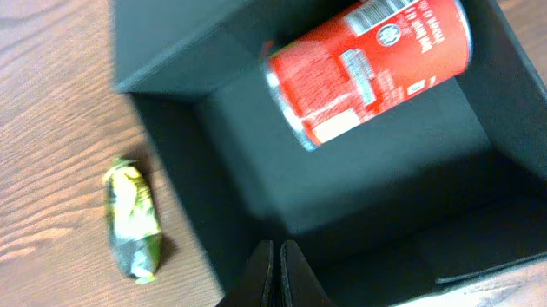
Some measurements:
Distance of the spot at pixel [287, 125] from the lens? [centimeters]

Around 22.9 cm.

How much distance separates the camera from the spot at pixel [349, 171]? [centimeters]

Around 22.0 cm.

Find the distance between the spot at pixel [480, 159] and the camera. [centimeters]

Around 19.7 cm.

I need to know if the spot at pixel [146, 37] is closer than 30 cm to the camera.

Yes.

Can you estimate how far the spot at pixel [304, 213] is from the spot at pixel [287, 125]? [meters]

Around 0.074 m.

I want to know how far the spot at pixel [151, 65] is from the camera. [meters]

Around 0.170 m.

